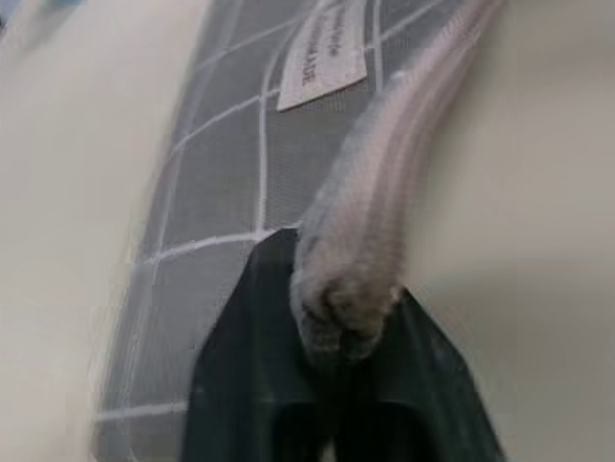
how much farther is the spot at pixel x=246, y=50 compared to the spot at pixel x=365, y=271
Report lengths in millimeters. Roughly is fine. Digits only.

104

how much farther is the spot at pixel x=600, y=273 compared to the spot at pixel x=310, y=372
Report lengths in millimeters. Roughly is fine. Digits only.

29

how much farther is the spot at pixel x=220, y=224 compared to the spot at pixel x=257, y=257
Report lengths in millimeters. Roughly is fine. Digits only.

52

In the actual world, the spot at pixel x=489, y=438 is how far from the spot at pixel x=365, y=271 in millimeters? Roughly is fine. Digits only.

22

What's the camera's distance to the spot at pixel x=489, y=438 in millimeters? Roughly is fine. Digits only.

61

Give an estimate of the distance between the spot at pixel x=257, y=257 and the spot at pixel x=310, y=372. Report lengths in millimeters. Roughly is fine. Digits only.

19

